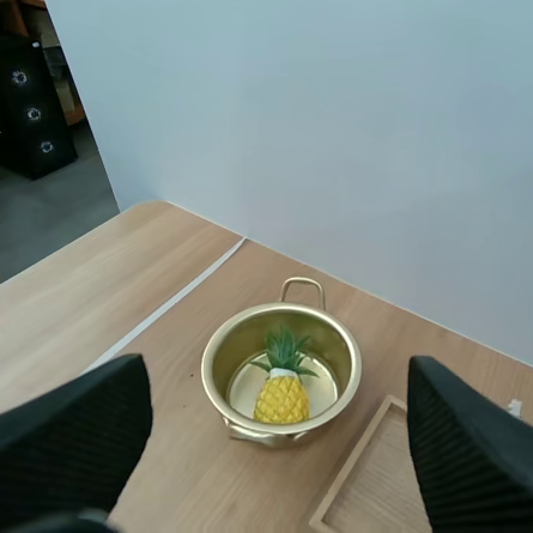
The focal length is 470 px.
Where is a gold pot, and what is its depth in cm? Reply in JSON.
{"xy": [234, 383], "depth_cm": 53.4}
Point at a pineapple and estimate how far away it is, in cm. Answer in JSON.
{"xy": [284, 400], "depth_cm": 47.1}
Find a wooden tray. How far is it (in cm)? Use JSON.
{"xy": [374, 496], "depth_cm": 44.7}
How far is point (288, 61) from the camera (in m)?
0.53
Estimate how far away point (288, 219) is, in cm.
67.7
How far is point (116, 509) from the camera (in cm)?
43.4
